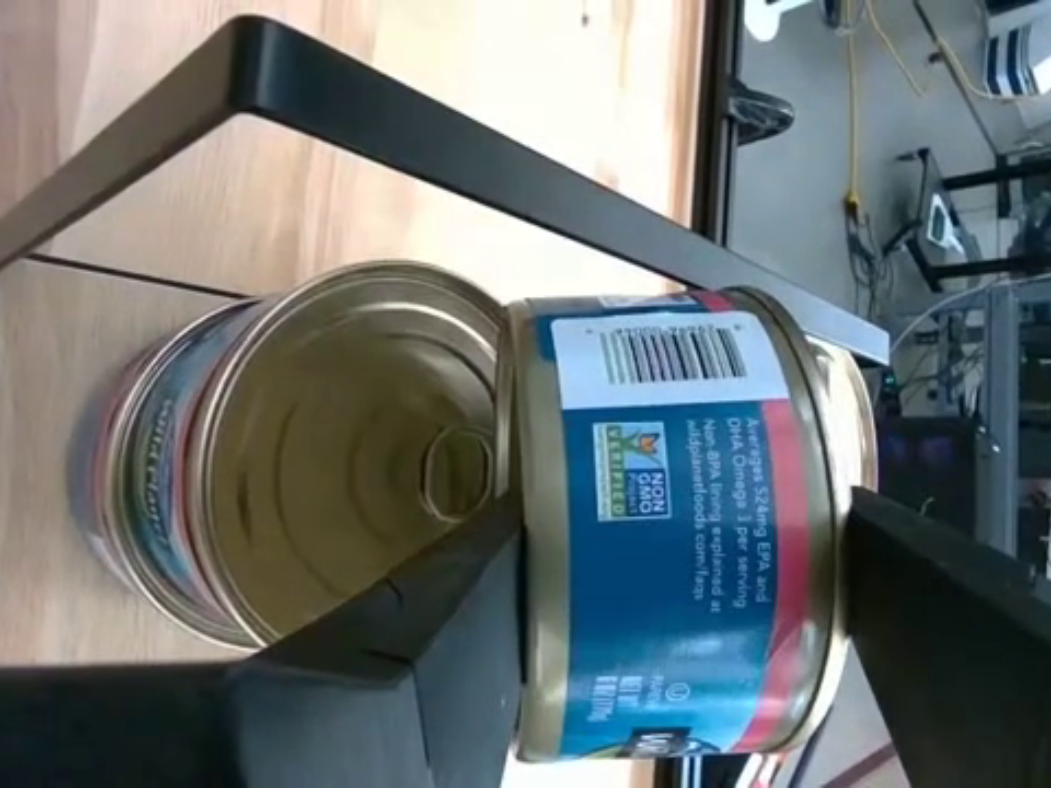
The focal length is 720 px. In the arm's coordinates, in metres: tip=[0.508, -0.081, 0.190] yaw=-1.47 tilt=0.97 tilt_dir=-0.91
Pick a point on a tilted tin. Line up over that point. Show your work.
Tilted tin: pixel (671, 526)
Spot straight below the gripper: (697, 516)
Offset right in the image ≈ -0.016 m
Offset up in the image ≈ 0.000 m
Image right, in the arm's axes = (cos(yaw), sin(yaw)) = (cos(-1.47), sin(-1.47)) = (0.101, -0.995)
Image up, in the arm's axes = (-sin(yaw), cos(yaw)) = (0.995, 0.101)
Move = offset right × image right + offset up × image up = -0.016 × (0.101, -0.995) + 0.000 × (0.995, 0.101) = (-0.002, 0.016) m
Target = tip + move = (0.508, -0.081) + (-0.002, 0.016) = (0.506, -0.065) m
Distance to move = √((-0.002)² + 0.016²) = 0.016 m
Lined up before moving (within 0.02 m)? 0.016 < 0.02, so yes
